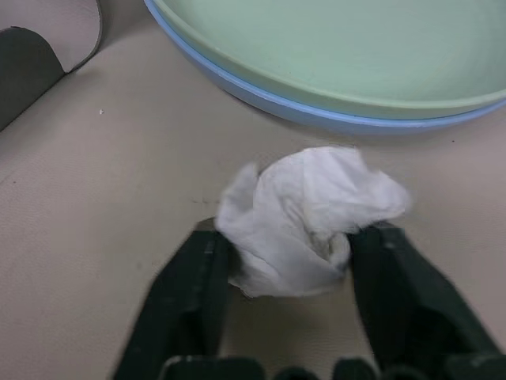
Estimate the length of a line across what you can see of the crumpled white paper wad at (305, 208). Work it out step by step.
True size ≈ 5.3 cm
Edges: (233, 284), (359, 152)
Size in the image = √((359 − 233)² + (284 − 152)²) = 182 px
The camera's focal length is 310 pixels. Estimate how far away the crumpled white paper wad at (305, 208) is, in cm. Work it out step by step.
Distance from the camera = focal length × true size / size in the image = 310 × 5.3 / 182 = 9.0 cm
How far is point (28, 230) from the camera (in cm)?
10.5
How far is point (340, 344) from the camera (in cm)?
9.1
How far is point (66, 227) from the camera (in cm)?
10.7
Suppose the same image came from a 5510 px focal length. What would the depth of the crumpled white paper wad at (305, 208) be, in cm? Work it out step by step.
Distance from the camera = focal length × true size / size in the image = 5510 × 5.3 / 182 = 160.5 cm
